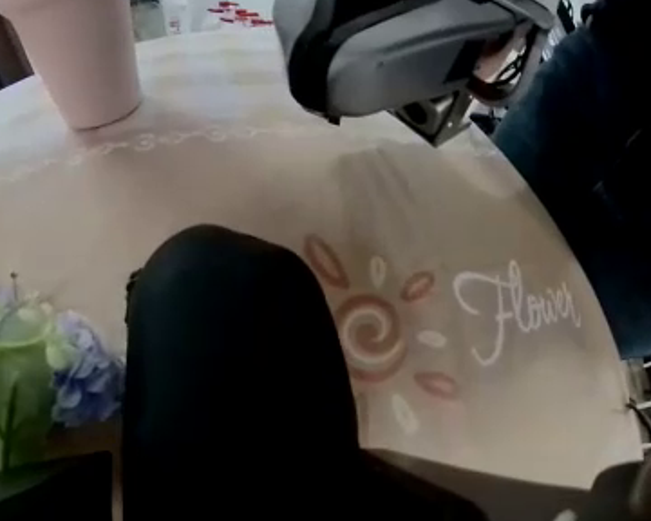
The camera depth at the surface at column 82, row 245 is 115 mm.
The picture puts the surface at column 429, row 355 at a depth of 152 mm.
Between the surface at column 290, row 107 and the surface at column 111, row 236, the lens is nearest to the surface at column 111, row 236.
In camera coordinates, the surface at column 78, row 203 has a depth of 129 mm.
